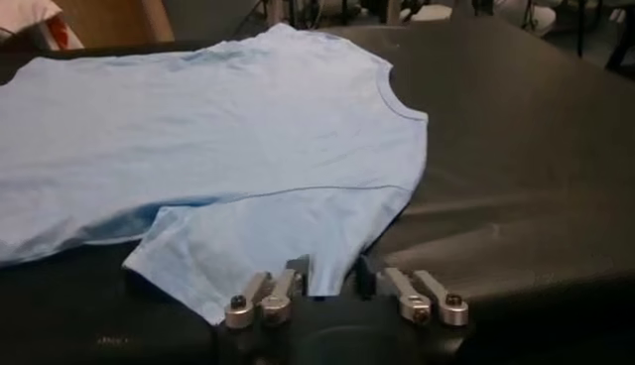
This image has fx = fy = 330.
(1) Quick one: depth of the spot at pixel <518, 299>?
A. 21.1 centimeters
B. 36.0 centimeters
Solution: A. 21.1 centimeters
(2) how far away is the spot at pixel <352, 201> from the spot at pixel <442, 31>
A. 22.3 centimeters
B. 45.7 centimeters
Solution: B. 45.7 centimeters
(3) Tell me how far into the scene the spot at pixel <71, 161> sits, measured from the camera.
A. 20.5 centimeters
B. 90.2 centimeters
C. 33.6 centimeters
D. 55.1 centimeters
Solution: C. 33.6 centimeters
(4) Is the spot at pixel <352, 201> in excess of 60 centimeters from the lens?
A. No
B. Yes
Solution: A. No
